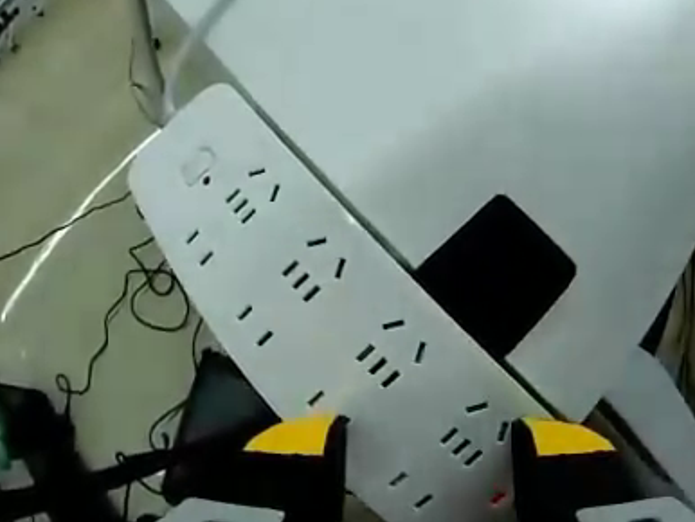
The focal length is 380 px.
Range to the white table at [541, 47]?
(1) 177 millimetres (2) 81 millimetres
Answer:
1
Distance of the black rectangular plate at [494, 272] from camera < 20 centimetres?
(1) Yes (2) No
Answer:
1
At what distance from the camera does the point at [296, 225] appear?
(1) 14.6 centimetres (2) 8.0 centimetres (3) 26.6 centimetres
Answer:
1
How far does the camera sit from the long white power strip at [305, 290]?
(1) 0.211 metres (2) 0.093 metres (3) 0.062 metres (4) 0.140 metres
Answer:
4
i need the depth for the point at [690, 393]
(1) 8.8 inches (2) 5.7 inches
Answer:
1
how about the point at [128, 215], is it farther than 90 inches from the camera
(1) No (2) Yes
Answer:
1
